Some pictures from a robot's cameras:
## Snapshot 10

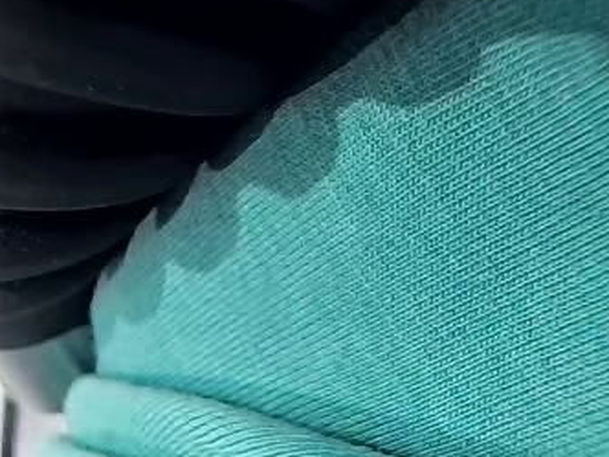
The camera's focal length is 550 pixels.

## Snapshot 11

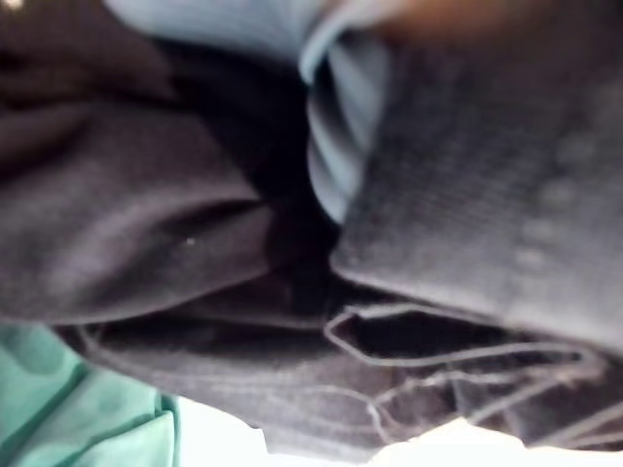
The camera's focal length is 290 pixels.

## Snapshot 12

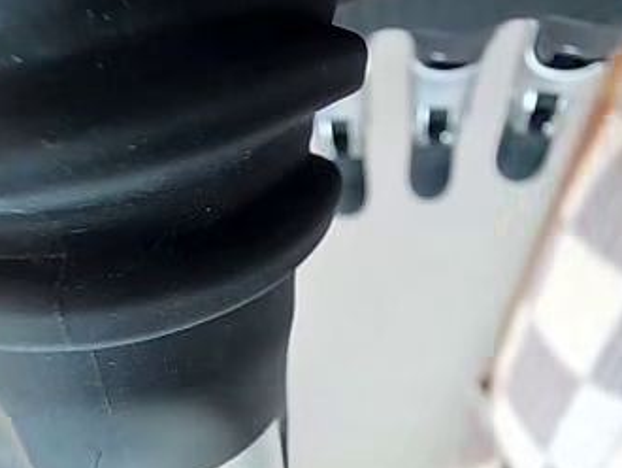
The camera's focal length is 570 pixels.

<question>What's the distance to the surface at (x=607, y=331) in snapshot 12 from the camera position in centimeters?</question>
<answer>approx. 60.4 cm</answer>
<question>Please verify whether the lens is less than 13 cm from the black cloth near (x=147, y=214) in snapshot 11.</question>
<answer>yes</answer>
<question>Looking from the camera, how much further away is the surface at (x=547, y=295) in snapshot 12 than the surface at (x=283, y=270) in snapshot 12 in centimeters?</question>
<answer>approx. 63.2 cm</answer>
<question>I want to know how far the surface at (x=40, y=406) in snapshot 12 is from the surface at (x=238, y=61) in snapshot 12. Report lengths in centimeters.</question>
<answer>approx. 4.3 cm</answer>
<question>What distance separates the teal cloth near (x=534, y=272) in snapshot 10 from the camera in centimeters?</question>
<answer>approx. 5.8 cm</answer>
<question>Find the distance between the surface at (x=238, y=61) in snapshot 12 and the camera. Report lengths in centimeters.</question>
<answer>approx. 5.3 cm</answer>
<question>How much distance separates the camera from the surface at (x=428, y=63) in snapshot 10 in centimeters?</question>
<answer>approx. 6.2 cm</answer>
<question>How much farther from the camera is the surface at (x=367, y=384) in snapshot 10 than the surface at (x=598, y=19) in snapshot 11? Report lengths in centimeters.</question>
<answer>2.6 cm</answer>
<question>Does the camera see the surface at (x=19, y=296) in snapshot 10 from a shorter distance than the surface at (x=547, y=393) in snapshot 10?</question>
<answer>no</answer>
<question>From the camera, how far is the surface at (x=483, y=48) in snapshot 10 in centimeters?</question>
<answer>approx. 6.1 cm</answer>
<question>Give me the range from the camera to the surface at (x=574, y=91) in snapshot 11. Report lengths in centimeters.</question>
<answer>approx. 4.3 cm</answer>
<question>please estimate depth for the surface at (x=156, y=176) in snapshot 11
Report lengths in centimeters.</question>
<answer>approx. 8.1 cm</answer>
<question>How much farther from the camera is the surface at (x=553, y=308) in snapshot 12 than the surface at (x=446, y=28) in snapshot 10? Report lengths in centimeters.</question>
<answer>62.1 cm</answer>
